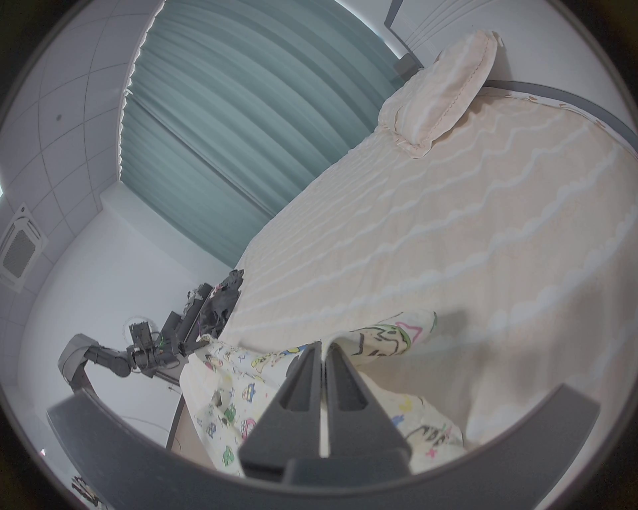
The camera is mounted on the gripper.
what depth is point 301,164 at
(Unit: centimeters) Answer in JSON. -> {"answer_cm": 136}
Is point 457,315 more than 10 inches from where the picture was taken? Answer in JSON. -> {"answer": false}
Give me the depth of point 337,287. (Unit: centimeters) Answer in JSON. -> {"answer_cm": 30}
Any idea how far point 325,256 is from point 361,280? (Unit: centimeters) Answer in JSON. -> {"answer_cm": 15}
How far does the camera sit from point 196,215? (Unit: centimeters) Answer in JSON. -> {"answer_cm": 196}
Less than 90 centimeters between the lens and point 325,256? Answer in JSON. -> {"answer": true}
